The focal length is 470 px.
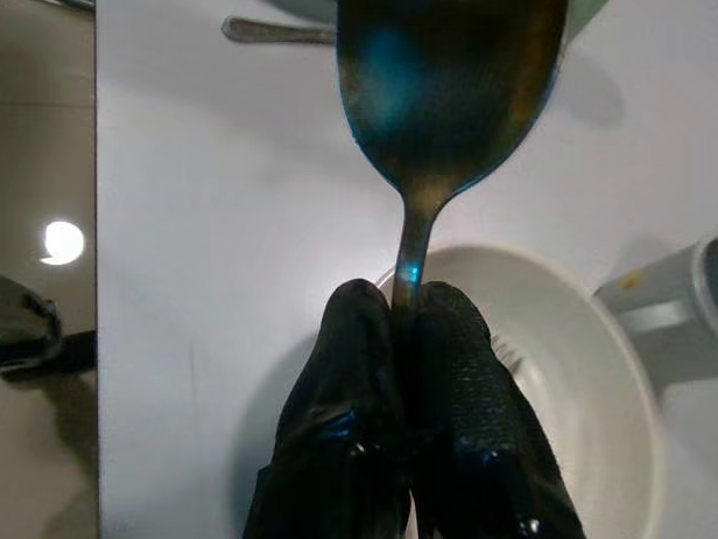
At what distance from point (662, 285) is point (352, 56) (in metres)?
0.241

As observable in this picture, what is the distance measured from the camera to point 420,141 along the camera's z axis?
0.331ft

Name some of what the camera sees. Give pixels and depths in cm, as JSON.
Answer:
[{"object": "dark metal spoon", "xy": [447, 70], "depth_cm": 9.8}]

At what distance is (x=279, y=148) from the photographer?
27.1cm

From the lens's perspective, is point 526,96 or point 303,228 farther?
point 303,228

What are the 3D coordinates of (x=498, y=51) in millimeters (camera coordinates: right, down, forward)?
(29, -45, 95)

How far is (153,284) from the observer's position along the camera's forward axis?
0.223 meters

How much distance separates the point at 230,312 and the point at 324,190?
0.089 m

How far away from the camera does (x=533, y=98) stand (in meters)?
0.096

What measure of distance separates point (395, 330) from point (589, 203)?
0.300m

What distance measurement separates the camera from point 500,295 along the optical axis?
23.4cm

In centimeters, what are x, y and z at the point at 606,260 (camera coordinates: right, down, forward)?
(17.1, -0.6, 32.3)

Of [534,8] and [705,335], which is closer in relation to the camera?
[534,8]

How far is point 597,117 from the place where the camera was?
380 mm

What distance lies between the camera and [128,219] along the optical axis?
0.751 feet

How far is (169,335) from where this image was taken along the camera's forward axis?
218 millimetres

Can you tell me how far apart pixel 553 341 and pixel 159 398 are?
0.627 ft

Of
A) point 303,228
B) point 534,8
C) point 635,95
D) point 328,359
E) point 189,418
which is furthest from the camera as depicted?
point 635,95
